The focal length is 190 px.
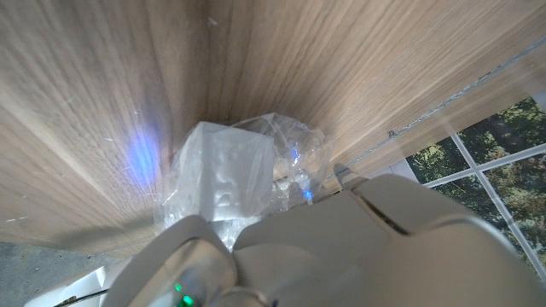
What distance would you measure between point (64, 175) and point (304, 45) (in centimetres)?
11.9

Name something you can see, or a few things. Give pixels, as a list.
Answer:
- pale block [223, 174]

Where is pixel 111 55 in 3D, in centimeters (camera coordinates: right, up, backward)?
(-4.3, 2.6, -5.3)

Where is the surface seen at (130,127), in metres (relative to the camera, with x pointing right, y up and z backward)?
(-0.055, 0.011, -0.076)

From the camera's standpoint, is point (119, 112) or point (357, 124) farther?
point (357, 124)

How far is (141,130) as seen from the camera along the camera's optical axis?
0.079 m

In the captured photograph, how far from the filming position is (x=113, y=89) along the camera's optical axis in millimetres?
61

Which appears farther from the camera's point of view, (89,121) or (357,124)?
(357,124)

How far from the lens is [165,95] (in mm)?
68

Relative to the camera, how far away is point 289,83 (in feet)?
0.260

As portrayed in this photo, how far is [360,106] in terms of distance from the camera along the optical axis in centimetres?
11.0

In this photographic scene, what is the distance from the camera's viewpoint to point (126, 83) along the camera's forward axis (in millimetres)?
61

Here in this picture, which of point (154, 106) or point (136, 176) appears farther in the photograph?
point (136, 176)

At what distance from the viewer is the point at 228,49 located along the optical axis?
0.060m

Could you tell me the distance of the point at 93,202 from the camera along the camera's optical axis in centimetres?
11.9

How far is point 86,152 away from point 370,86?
0.134 m

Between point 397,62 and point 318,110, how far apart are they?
39 mm
